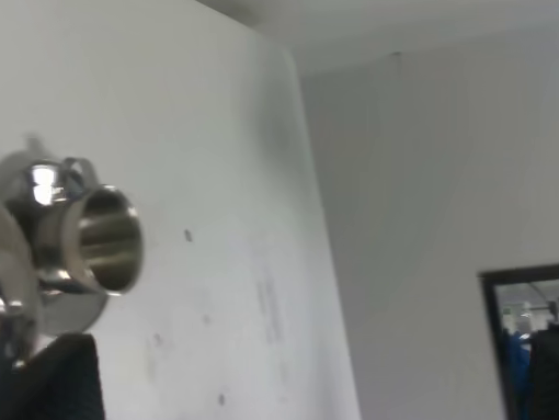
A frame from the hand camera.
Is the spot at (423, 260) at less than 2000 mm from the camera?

yes

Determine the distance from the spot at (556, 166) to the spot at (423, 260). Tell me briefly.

About 283 mm.

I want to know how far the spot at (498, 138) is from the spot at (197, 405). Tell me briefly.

~827 mm

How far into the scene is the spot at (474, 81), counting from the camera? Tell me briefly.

1122 mm from the camera.

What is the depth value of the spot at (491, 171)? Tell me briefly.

About 1153 mm.

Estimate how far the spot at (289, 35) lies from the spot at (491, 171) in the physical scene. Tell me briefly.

Roughly 459 mm in a straight line.

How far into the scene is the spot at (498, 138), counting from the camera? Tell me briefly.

Depth: 1134 mm.

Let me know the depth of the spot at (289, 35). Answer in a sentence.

It's about 918 mm away.

